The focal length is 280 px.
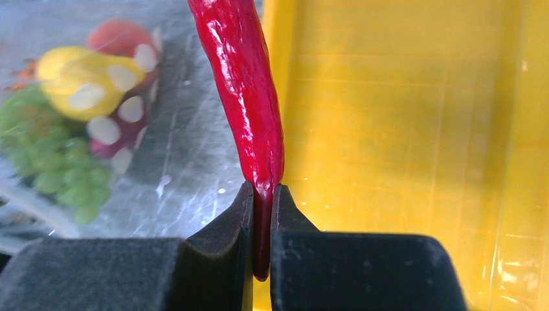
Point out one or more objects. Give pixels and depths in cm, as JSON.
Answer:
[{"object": "red chili", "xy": [246, 84], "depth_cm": 13.7}, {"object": "yellow tray", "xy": [401, 129], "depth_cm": 28.3}]

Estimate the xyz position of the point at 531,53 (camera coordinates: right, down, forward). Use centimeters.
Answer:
(23.0, -9.2, 25.3)

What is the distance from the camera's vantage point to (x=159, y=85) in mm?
362

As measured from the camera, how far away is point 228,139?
1.102 feet

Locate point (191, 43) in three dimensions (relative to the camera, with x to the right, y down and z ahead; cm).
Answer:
(-11.1, -13.9, 35.1)

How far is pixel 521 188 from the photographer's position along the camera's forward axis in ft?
0.835

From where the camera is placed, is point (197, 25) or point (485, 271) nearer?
point (197, 25)

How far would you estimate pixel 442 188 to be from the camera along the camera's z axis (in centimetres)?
27.3

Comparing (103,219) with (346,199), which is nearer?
(346,199)

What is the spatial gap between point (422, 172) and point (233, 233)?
25.1cm

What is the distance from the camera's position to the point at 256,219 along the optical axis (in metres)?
0.093

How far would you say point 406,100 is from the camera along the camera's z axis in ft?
0.924

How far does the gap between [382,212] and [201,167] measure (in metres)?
0.214

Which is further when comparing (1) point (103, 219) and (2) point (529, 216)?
(1) point (103, 219)

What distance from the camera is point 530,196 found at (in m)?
0.252

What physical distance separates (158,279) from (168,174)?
1.157 ft

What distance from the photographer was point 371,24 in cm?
29.1

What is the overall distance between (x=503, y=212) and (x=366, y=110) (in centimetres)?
15.8
